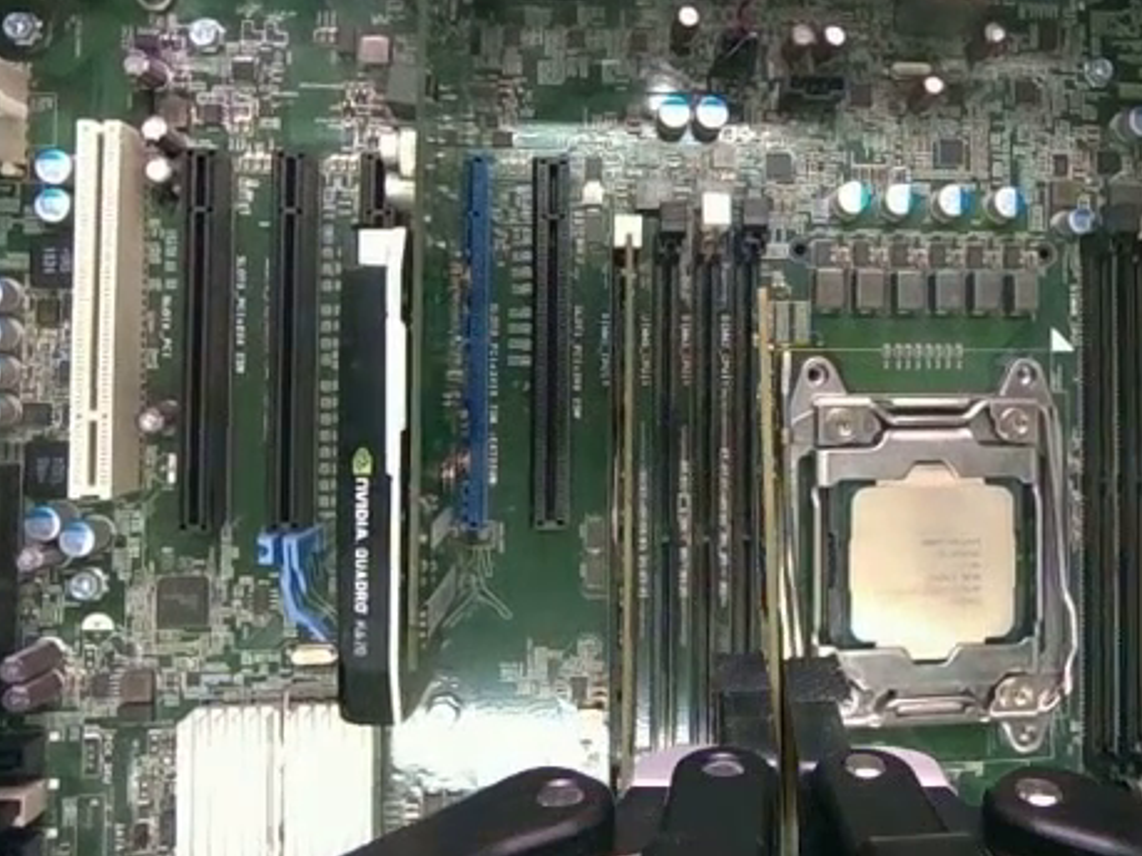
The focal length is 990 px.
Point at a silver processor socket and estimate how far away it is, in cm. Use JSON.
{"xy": [929, 561], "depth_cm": 24.9}
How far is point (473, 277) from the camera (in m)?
0.238
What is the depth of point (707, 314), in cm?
25.0
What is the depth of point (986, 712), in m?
0.252
